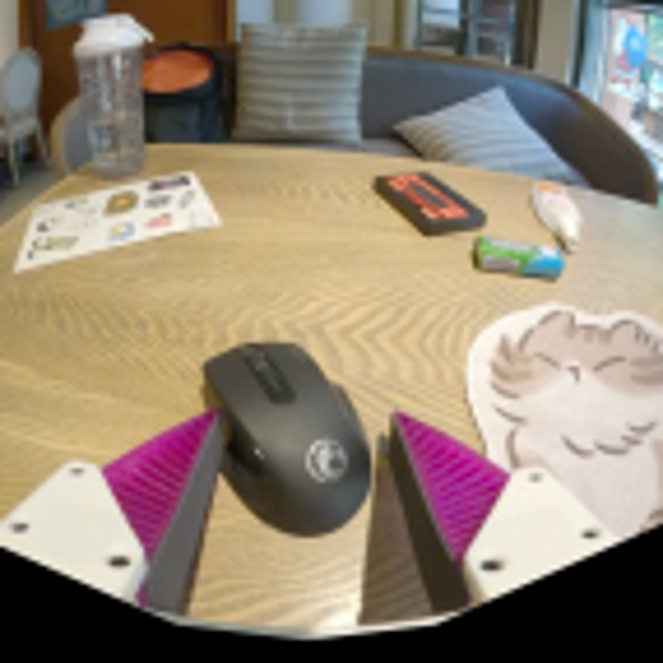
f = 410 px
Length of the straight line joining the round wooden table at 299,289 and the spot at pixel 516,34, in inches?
About 104.6 in apart.

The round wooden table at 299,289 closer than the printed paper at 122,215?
yes

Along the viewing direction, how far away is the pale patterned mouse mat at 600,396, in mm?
Somewhere near 235 mm.

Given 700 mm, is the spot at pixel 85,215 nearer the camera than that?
yes

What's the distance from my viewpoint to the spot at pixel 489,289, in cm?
Somewhere near 32.3 cm.

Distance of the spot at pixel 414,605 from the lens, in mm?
Maybe 147 mm.

